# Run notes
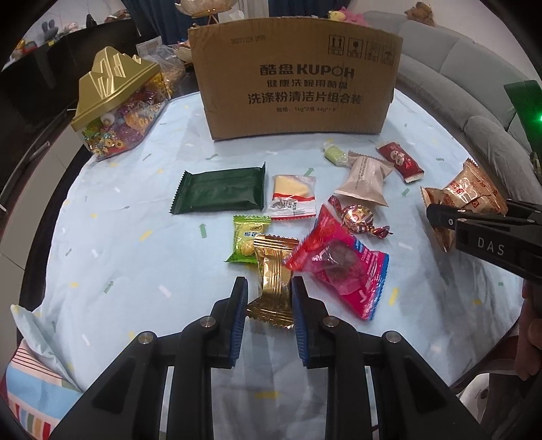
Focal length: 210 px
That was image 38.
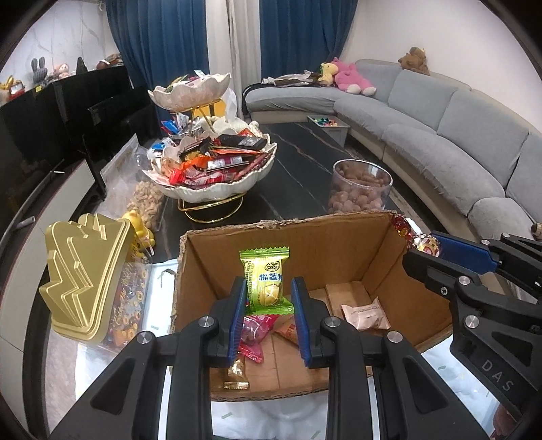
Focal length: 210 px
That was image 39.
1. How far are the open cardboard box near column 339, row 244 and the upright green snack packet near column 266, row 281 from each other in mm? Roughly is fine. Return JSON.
{"value_mm": 140}
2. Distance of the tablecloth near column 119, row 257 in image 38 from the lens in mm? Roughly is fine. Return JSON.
{"value_mm": 167}
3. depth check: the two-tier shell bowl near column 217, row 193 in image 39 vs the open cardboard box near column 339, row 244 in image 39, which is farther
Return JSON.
{"value": "two-tier shell bowl"}
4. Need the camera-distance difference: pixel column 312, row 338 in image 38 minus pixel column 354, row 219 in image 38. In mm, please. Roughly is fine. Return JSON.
{"value_mm": -87}
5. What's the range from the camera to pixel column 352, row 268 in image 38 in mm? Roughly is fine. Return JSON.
{"value_mm": 123}
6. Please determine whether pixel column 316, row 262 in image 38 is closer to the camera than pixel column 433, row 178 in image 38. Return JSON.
{"value": true}
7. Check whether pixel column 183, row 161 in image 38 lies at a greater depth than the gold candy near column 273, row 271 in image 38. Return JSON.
{"value": true}
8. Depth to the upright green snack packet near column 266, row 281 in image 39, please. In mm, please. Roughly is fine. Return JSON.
{"value_mm": 115}
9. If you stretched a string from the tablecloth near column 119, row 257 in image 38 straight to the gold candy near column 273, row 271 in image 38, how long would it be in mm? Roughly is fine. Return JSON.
{"value_mm": 157}
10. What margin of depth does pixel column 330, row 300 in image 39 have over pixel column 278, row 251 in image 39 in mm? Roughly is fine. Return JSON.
{"value_mm": 149}
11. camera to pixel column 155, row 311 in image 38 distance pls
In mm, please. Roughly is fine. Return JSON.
{"value_mm": 140}
